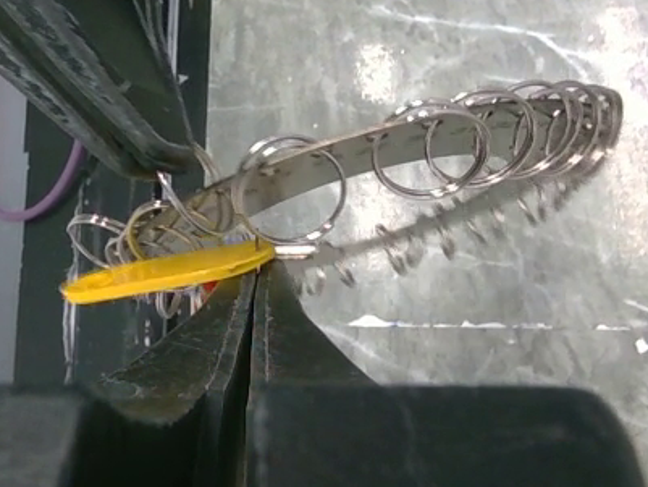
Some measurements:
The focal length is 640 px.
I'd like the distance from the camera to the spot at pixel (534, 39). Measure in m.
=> Around 0.362 meters
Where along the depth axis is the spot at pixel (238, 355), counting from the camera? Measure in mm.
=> Around 91 millimeters
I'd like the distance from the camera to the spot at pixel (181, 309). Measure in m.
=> Around 0.425 meters
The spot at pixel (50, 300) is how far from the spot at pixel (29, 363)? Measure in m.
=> Around 0.048 meters
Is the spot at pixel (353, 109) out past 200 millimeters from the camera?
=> Yes
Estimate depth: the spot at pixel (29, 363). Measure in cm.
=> Around 45.7 centimeters
